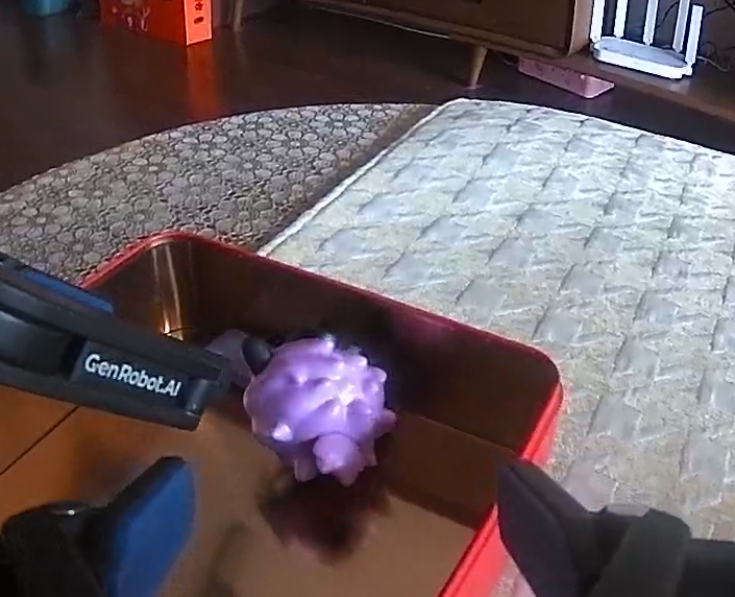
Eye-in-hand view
Prompt: Between point (664, 334) and point (254, 58), how much farther out is the latter?
(A) 172 cm
(B) 90 cm
Response: A

Prompt: For this image, determine the depth of point (300, 321).
(A) 15 cm
(B) 7 cm
(C) 31 cm
Response: C

Prompt: Estimate the distance from the camera to point (305, 483).
(A) 17 cm
(B) 6 cm
(C) 29 cm
(D) 10 cm
Response: C

Prompt: What's the camera depth reading for point (632, 421)?
(A) 18 cm
(B) 33 cm
(C) 5 cm
(D) 10 cm
Response: B

Prompt: Depth check: which is nearer the camera, point (538, 256) or point (337, 332)?
(A) point (538, 256)
(B) point (337, 332)
Response: B

Prompt: Find the real distance, not the image one, between point (337, 332) and point (305, 483).
(A) 1 cm
(B) 6 cm
(C) 3 cm
(D) 13 cm
Response: B

